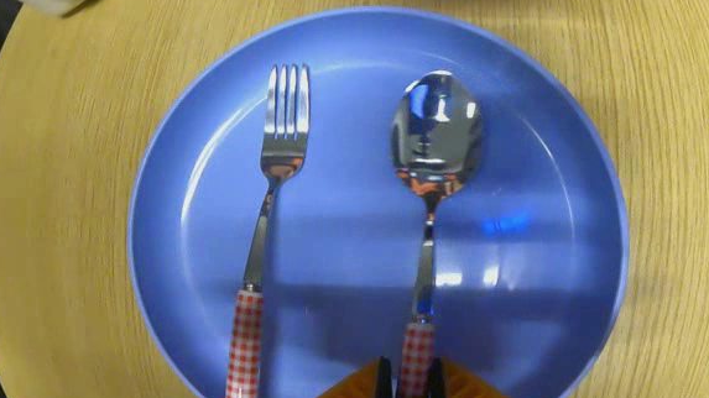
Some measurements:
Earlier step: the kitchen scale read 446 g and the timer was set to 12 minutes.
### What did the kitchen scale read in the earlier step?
446 g

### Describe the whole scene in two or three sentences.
A round blue plate sits on a light wooden table, with a metal fork on the left and a metal spoon on the right. Both have red-and-white checkered handles. Orange gripper fingers with black tips reach in from the bottom edge, around the spoon's handle.

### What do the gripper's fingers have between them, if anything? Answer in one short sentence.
The gripper's fingertips are at the checkered handle of the spoon.

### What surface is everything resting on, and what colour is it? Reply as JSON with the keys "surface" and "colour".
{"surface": "wooden table", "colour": "light brown"}

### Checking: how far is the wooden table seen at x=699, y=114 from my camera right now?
13.3 centimetres

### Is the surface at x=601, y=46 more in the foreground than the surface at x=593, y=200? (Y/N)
N

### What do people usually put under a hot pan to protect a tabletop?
A trivet or heatproof mat

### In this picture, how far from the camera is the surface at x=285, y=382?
16.7 centimetres

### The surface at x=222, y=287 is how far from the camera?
17.7 centimetres

